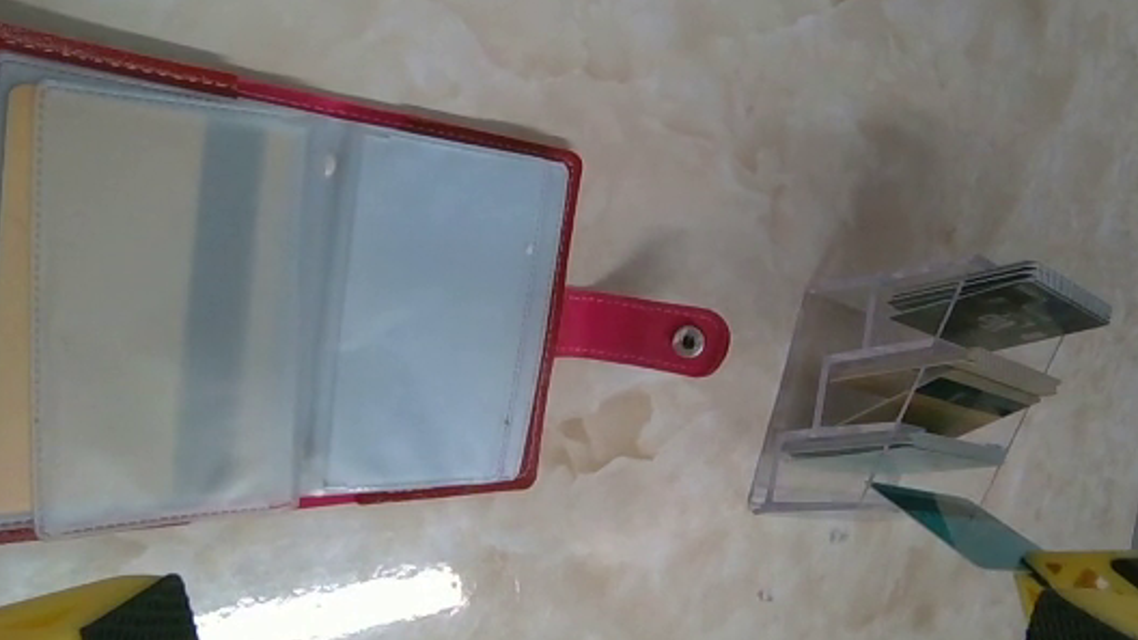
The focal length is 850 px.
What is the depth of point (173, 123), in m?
0.18
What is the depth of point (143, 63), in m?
0.18
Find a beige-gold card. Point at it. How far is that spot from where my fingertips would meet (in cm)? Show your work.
Where the fingertips would meet: pixel (609, 624), depth ≈ 9.4 cm
Beige-gold card: pixel (3, 354), depth ≈ 16.6 cm
Ahead = object depth - fingertip depth = 16.6 - 9.4 = 7.2 cm
Right of the fingertips ≈ -12.0 cm
Down from the fingertips ≈ -2.7 cm
Distance = sqrt(ahead^2 + right^2 + down^2) = sqrt(7.2^2 + (-12.0)^2 + (-2.7)^2) = 14.3 cm
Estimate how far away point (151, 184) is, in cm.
17.7
